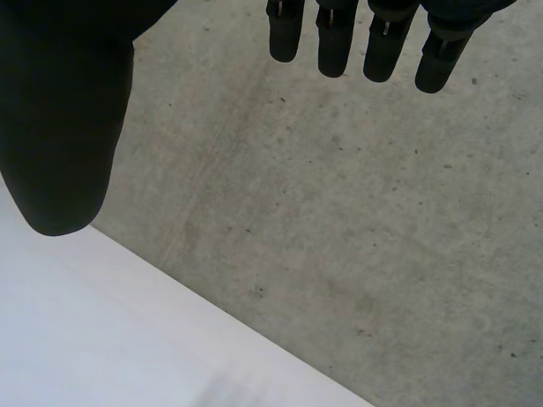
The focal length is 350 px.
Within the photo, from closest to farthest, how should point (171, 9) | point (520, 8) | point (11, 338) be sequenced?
1. point (11, 338)
2. point (520, 8)
3. point (171, 9)

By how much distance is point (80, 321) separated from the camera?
1.532ft

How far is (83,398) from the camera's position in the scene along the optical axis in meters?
0.363

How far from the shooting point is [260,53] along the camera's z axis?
2.216 ft

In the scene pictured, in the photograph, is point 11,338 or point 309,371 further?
point 309,371

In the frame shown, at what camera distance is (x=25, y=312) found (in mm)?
434

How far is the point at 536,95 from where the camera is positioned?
0.574 metres

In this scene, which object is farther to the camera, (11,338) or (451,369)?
(451,369)

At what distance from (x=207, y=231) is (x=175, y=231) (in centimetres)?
7.1

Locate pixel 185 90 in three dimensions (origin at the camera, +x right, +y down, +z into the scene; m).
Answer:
(-0.178, -0.234, 0.712)

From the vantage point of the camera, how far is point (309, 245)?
66.4 centimetres

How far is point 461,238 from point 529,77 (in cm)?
29.2

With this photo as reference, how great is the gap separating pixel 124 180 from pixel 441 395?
0.745 metres

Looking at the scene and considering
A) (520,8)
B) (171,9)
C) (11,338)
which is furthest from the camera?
(171,9)

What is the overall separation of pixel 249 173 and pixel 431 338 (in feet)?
1.476

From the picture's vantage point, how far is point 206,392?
0.461m

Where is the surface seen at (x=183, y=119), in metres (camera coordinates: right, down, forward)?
(-0.181, -0.174, 0.715)

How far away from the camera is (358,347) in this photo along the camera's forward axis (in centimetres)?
64.9

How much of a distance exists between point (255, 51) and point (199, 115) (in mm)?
169

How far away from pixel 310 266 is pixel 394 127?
0.982 ft

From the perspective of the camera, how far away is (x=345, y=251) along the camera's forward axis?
25.58 inches

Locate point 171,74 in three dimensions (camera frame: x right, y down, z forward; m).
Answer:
(-0.209, -0.270, 0.718)
